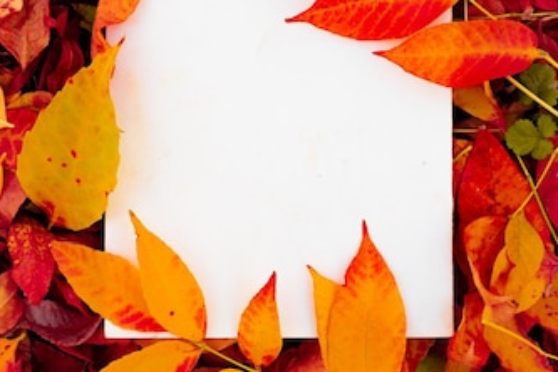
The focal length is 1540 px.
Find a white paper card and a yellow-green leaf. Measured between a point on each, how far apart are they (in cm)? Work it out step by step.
White paper card: at (279, 156), depth ≈ 62.1 cm
Yellow-green leaf: at (74, 149), depth ≈ 59.2 cm
Difference in the image plane ≈ 7.9 cm
Depth difference = 62.1 − 59.2 = 2.9 cm
Straight-line distance = √(difference in the image plane² + depth difference²) = √(7.9² + 2.9²) = 8.4 cm
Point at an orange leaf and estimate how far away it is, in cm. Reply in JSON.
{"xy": [366, 332], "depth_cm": 60.2}
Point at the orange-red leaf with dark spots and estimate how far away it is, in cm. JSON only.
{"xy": [384, 0], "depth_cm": 60.2}
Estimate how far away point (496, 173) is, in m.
0.620
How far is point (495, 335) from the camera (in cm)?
60.5
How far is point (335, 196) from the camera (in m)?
0.622
